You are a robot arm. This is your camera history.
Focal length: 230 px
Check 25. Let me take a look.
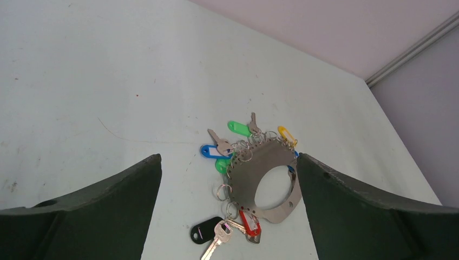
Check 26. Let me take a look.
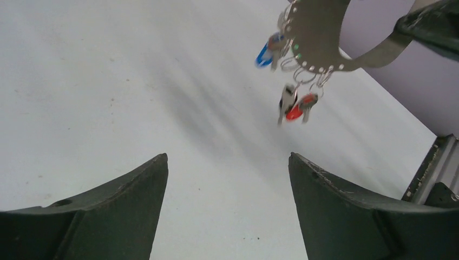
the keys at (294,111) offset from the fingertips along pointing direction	117 mm.
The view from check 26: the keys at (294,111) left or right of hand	Right.
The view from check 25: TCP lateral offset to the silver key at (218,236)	Left 14 mm.
